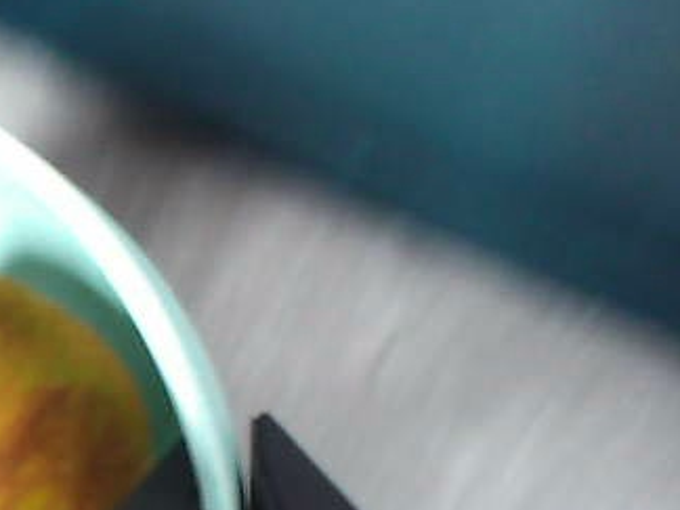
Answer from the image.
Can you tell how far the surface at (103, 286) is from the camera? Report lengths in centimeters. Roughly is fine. 13
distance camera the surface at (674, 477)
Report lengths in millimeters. 195
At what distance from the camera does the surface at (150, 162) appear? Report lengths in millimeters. 206
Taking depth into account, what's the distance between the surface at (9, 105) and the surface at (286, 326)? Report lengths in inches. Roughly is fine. 3
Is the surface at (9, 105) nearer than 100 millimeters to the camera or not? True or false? False.
